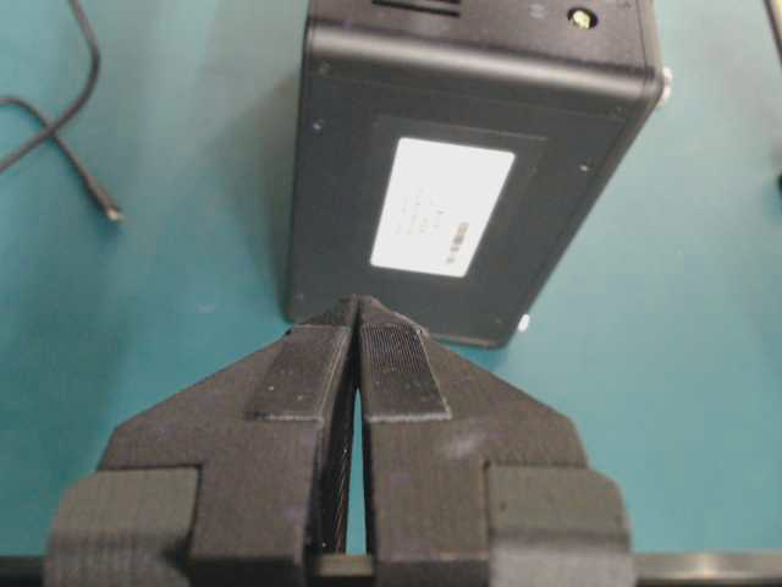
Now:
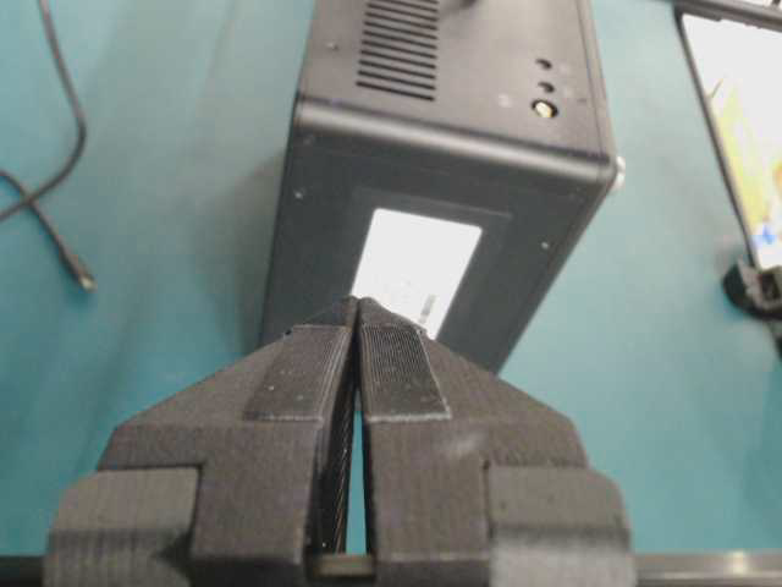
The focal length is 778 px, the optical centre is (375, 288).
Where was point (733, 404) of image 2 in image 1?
out of view
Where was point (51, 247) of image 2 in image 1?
[75, 180]
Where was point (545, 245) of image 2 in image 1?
[584, 167]
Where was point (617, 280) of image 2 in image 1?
[665, 186]
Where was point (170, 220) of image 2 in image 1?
[194, 145]
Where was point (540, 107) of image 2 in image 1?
[578, 16]
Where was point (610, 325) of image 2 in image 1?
[657, 235]
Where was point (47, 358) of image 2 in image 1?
[78, 296]
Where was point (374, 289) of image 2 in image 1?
[403, 220]
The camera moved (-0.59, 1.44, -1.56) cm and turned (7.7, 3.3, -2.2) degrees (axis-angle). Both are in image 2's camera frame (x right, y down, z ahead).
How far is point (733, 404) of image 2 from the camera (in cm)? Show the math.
In image 1: out of view, so can't triangulate
Estimated depth ~ 47.3 cm
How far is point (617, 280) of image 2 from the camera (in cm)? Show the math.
In image 1: (665, 186)
Lens distortion: small
Without the rotation = (665, 186) rotated by (-7.7, -3.3, 2.2) degrees = (615, 302)
Shift in y = 302 - 280 = 22 px
Pixels from centre = 302 - 288 = 14 px
Depth = (focal length * move down - pixels from centre * move ahead) / shift = (778 * 1.44 - 14 * (-1.56)) / 22 = (1120.32 - (-21.84)) / 22 = 1142.16 / 22 = 51.9 cm
